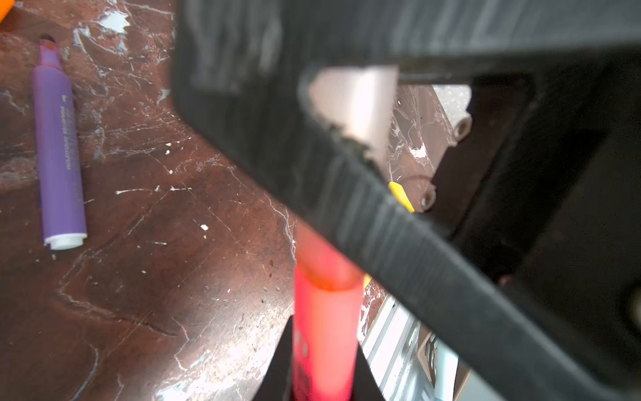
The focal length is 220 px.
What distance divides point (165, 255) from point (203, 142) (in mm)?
86

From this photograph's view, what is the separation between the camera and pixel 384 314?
0.856ft

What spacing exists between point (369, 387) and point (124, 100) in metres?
0.215

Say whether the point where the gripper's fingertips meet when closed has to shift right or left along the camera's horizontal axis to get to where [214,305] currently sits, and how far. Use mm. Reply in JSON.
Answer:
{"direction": "left", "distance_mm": 75}

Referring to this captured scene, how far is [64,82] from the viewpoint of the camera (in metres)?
0.135

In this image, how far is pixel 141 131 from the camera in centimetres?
16.2

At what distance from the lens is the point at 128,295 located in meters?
0.137

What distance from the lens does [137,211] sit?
0.491 feet

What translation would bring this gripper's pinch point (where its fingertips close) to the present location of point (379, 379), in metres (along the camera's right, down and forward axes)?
(0.062, 0.122, 0.137)

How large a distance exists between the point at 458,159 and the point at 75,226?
0.183 meters

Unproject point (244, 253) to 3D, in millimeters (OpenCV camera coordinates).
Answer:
(-61, 41, 185)

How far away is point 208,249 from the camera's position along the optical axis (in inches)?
6.67

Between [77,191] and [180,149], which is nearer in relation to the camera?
[77,191]

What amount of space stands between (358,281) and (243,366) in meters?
0.167

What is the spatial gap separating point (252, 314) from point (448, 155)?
0.568 ft

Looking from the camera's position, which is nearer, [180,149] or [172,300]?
[172,300]

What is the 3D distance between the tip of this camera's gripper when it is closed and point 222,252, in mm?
111

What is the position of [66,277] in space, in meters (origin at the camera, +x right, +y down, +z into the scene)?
(-0.140, 0.040, 0.124)

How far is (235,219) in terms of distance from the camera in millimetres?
187

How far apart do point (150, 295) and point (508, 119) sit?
0.627ft

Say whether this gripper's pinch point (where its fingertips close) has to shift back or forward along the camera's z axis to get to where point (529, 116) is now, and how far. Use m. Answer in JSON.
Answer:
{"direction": "back", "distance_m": 0.048}

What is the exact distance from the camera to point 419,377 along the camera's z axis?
26.6cm

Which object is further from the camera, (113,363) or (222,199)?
(222,199)

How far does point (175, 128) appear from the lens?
0.176 m

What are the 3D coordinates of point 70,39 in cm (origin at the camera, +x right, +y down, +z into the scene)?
(-16.6, -10.0, 15.0)
